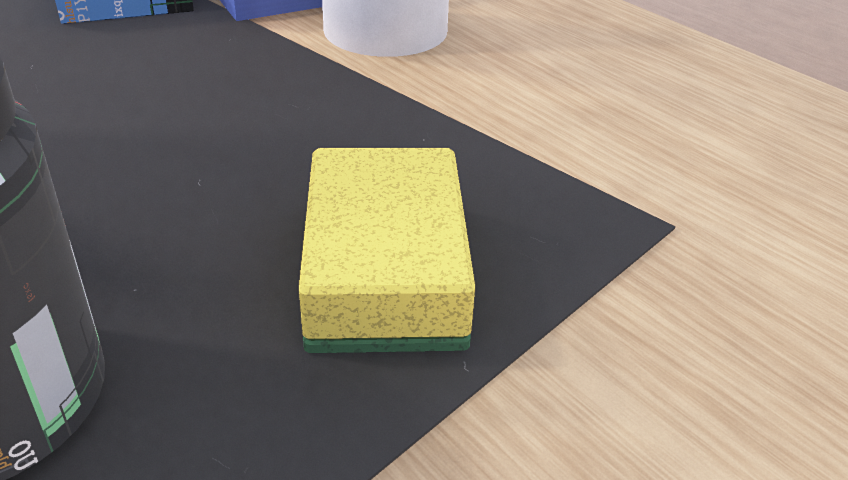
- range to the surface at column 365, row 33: 472 mm
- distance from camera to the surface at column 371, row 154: 335 mm
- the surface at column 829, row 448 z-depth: 263 mm
